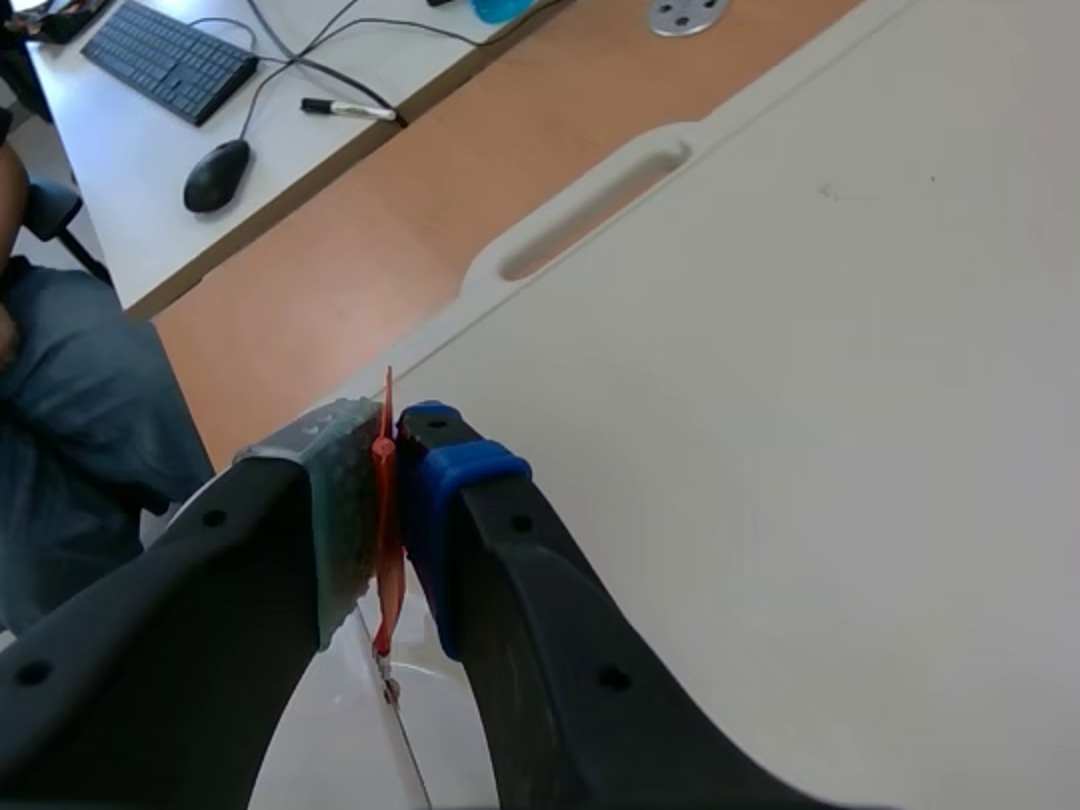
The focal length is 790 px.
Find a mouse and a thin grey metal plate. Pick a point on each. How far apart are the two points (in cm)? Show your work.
Mouse: at (213, 183), depth: about 82.5 cm
Thin grey metal plate: at (681, 13), depth: about 72.3 cm
Offset in the image plane: about 48.6 cm
Depth offset = 82.5 - 72.3 = 10.2 cm
Straight-line distance = sqrt(offset in the image plane^2 + depth offset^2) = sqrt(48.6^2 + 10.2^2) = 49.7 cm
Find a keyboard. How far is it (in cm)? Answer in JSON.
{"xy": [173, 63], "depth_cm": 101.2}
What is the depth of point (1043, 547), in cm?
22.7
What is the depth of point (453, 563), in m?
0.104
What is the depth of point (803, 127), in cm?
33.2
